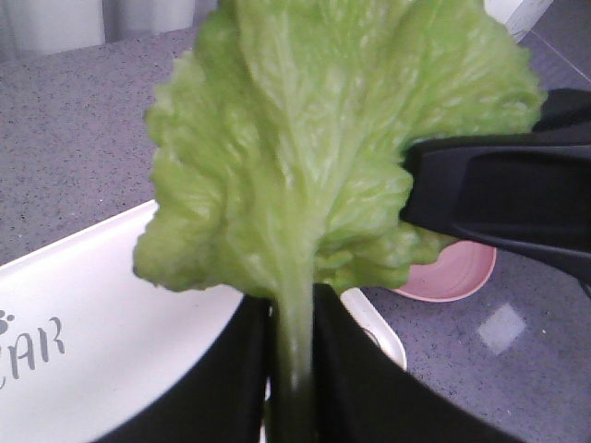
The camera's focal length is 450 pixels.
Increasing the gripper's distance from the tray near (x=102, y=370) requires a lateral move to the right.
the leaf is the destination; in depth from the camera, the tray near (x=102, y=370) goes closer
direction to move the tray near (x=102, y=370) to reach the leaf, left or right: right
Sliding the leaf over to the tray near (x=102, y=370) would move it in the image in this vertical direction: down.
